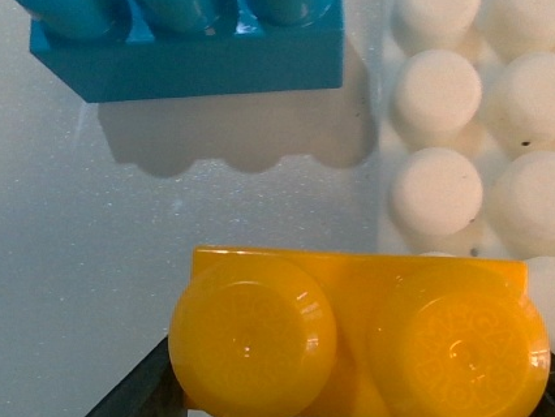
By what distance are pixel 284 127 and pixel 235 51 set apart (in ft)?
0.126

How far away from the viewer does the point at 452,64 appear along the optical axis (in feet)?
0.528

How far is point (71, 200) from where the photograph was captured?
0.196 m

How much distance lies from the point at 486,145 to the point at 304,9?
71 millimetres

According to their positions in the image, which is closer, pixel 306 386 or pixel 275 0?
pixel 306 386

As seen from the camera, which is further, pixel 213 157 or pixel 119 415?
pixel 213 157

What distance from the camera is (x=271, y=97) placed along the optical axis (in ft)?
0.643

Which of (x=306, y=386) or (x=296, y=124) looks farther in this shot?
(x=296, y=124)

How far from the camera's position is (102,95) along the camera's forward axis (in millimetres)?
192

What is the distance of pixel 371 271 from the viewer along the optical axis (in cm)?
9.0

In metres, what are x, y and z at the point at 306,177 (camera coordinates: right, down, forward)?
(0.011, -0.011, 0.188)

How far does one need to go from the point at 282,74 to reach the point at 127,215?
0.075 meters

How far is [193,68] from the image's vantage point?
0.566ft

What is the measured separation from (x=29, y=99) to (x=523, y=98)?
0.584ft

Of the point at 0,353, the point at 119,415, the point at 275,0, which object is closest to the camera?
the point at 119,415

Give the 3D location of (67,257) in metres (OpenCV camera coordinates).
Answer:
(-0.076, 0.018, 0.191)

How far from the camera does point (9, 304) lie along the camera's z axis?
189 millimetres

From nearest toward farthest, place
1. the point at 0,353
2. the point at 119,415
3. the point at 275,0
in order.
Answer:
the point at 119,415
the point at 275,0
the point at 0,353

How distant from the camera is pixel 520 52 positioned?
0.169 metres

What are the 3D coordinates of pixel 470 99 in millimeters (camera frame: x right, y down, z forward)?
(59, -33, 157)

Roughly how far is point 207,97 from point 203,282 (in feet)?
0.422

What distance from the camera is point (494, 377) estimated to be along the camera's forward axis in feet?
0.236

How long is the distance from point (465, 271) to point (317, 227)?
0.348ft
